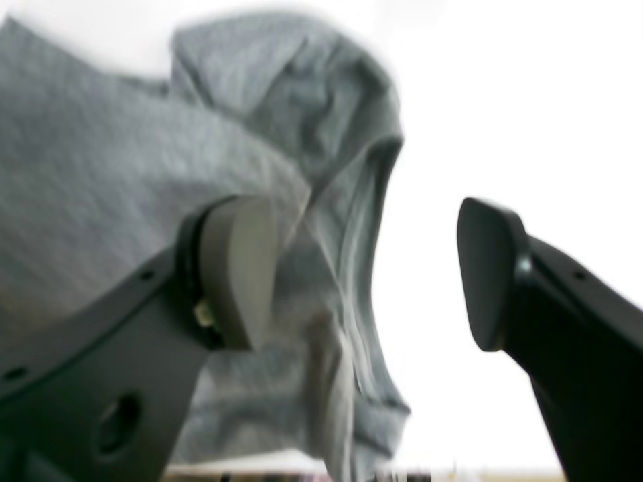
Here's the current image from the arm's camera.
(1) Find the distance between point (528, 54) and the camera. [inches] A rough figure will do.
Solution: I'd estimate 8 in.
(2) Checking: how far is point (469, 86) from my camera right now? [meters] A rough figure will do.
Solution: It's about 0.21 m away.
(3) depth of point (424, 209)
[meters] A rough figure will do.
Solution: Looks like 0.22 m.
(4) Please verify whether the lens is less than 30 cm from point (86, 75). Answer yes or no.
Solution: yes
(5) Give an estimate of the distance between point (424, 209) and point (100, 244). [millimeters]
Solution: Straight line: 167 mm.
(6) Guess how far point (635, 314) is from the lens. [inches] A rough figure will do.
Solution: Roughly 2 in from the viewpoint.
